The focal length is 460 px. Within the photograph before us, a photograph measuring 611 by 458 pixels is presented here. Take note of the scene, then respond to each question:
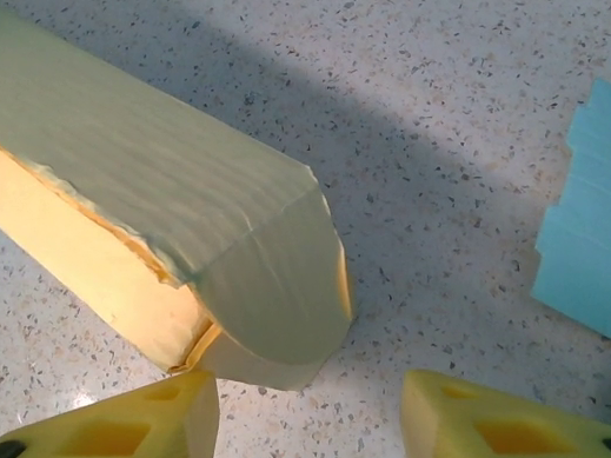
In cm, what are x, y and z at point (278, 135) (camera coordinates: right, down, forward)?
(-1.3, -4.4, 21.9)

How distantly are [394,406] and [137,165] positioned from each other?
12.8 cm

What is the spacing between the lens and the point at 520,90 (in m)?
0.202

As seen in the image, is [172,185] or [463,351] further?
[463,351]

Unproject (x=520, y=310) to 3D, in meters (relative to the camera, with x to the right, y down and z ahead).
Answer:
(0.081, 0.030, 0.173)

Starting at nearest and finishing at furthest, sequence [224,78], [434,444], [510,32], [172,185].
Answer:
[434,444] → [172,185] → [510,32] → [224,78]

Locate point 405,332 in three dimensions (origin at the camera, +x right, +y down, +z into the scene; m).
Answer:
(0.039, 0.040, 0.179)

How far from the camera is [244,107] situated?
0.751 feet

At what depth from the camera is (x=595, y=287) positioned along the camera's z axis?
162 millimetres

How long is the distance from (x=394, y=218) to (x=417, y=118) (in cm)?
4.9

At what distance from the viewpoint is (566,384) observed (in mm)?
162

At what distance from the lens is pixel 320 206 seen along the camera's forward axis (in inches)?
4.00

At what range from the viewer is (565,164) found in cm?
18.8

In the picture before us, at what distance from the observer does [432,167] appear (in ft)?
0.652

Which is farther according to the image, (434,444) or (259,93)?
(259,93)

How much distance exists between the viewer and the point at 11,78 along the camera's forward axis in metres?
0.116

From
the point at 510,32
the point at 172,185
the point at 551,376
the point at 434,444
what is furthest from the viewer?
the point at 510,32

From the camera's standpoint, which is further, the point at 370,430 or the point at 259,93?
the point at 259,93

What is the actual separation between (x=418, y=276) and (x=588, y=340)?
0.208 feet

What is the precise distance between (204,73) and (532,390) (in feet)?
0.683

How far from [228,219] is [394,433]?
11.9 cm

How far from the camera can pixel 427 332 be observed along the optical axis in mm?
177

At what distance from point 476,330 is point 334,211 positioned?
0.243ft
